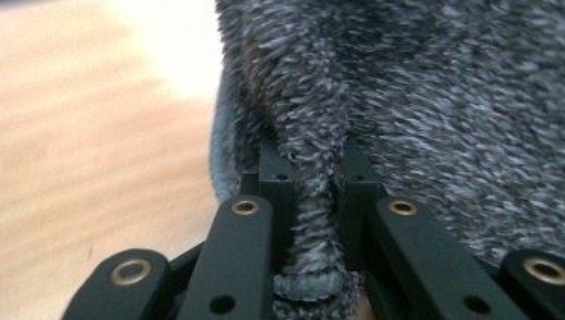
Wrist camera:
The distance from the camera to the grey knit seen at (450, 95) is 131 mm.
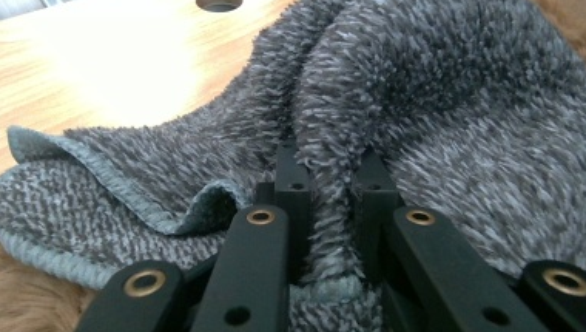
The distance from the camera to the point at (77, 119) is 250 mm.
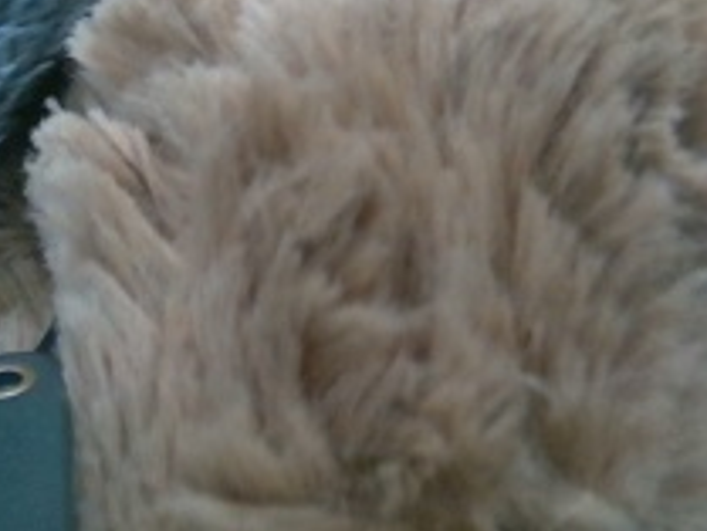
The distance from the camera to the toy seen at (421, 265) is 68 mm.
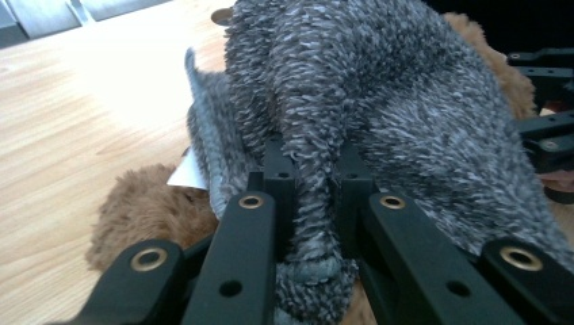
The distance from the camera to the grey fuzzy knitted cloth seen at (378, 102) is 126 mm.
